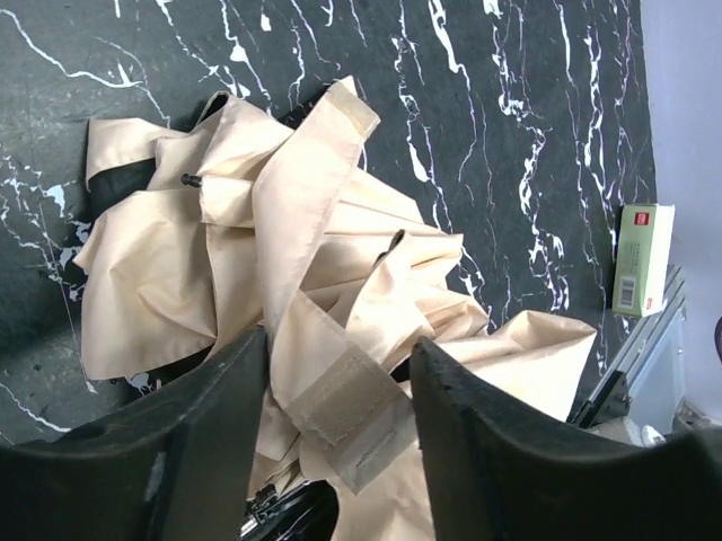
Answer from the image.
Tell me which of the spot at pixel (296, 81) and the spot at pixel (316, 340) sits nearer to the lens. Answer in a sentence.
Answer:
From the camera's viewpoint, the closer of the spot at pixel (296, 81) and the spot at pixel (316, 340) is the spot at pixel (316, 340).
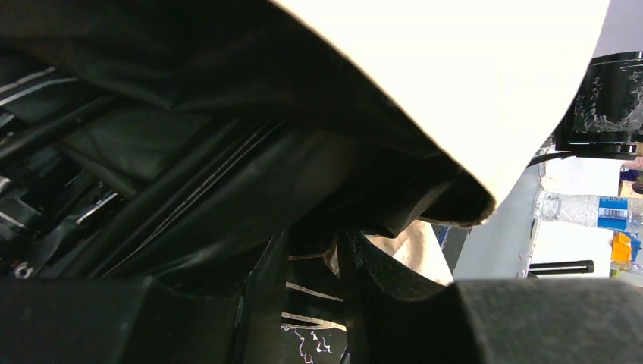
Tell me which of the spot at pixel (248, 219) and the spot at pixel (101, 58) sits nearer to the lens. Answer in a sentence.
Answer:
From the camera's viewpoint, the closer of the spot at pixel (248, 219) and the spot at pixel (101, 58) is the spot at pixel (101, 58).
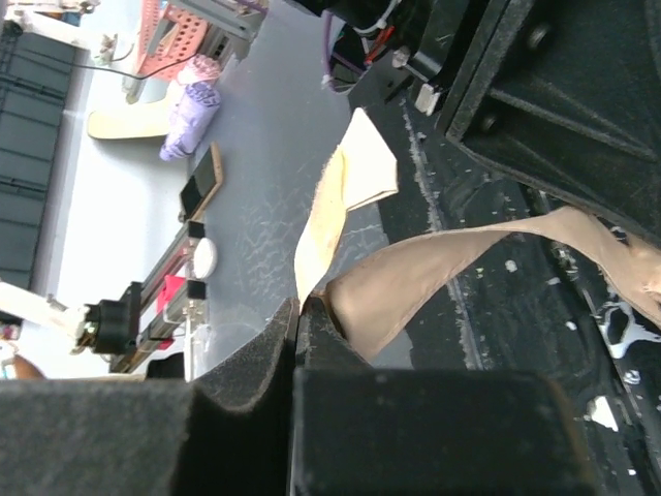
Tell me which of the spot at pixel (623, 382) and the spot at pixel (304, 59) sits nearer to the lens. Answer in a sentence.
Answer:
From the camera's viewpoint, the closer of the spot at pixel (623, 382) and the spot at pixel (304, 59) is the spot at pixel (623, 382).
